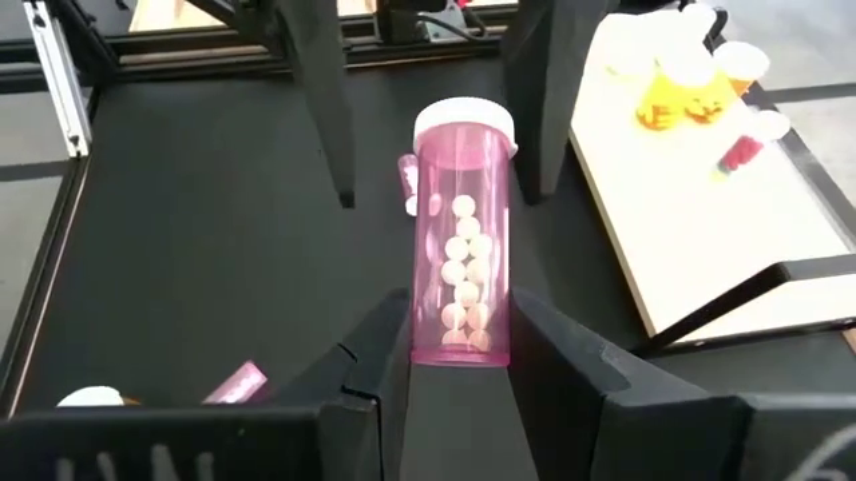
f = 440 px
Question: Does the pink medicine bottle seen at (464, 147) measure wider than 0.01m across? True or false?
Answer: true

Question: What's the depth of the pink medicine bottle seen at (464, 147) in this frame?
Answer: roughly 0.104m

